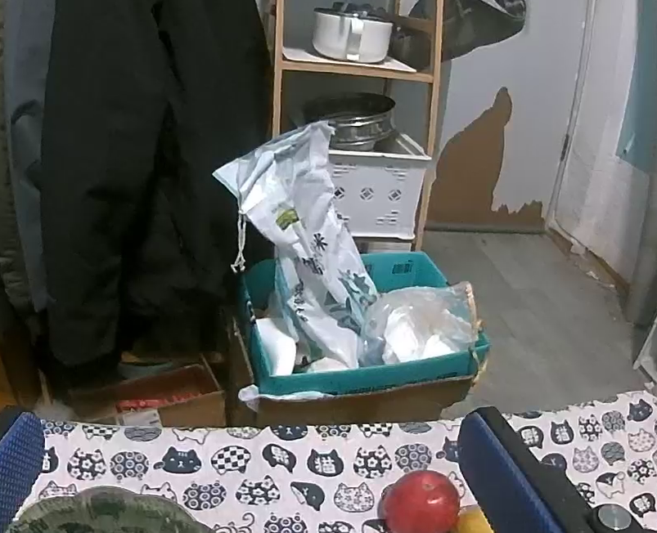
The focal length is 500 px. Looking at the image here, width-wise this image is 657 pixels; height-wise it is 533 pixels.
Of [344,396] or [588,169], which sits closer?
[344,396]

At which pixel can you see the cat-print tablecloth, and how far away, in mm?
(301,465), 491 mm

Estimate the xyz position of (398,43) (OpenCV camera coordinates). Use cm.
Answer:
(16.0, -46.4, 97.9)

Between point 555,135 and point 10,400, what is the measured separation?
6.666ft

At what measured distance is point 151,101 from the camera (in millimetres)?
587

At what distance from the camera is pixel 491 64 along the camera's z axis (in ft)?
5.44

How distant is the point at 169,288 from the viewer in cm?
74.0

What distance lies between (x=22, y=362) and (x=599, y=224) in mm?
1981

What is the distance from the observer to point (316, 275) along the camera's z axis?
70.2 cm

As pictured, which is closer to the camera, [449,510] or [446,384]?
[449,510]

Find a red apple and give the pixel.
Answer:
(421, 506)

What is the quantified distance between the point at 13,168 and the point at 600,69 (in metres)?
1.96

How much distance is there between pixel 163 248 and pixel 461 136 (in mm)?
1377

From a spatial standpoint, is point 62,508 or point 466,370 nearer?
point 62,508

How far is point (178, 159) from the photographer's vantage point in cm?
65.2

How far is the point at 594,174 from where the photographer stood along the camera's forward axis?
5.878 feet

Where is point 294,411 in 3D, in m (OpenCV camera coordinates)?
(-0.044, 0.201, 0.675)

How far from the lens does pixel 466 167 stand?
6.085 ft

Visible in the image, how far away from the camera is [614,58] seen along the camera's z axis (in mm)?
1573
